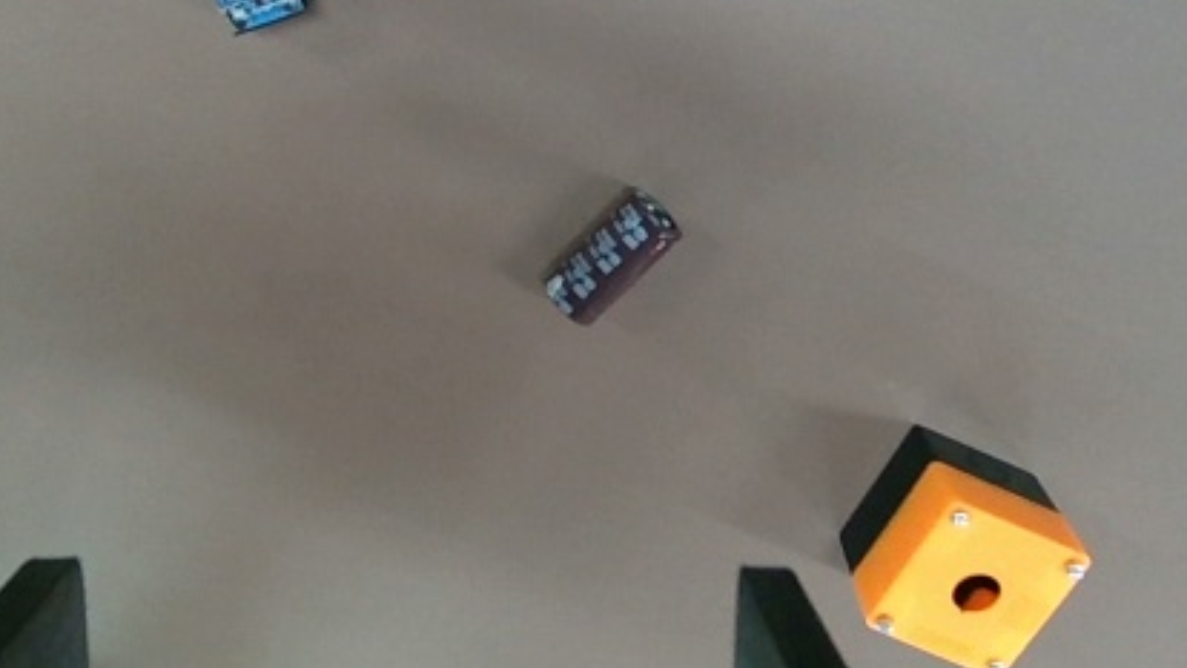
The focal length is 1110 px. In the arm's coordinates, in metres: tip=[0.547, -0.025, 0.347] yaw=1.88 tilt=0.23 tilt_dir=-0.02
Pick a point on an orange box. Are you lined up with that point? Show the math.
Orange box: pixel (961, 557)
Going straight down, the gripper lands at: (519, 69)
Error right in the image ≈ 0.201 m
Error up in the image ≈ -0.207 m
Image right, in the arm's axes = (cos(yaw), sin(yaw)) = (cos(1.88), sin(1.88)) = (-0.304, 0.953)
Image up, in the arm's axes = (-sin(yaw), cos(yaw)) = (-0.953, -0.304)
Move = error right · image right + error up · image up = 0.201 · (-0.304, 0.953) + (-0.207) · (-0.953, -0.304) = (0.136, 0.254) m
Target = tip + move = (0.547, -0.025) + (0.136, 0.254) = (0.683, 0.229) m
Distance to move = √(0.136² + 0.254²) = 0.288 m
Lined up (within 0.02 m)? 0.288 ≥ 0.02, so no
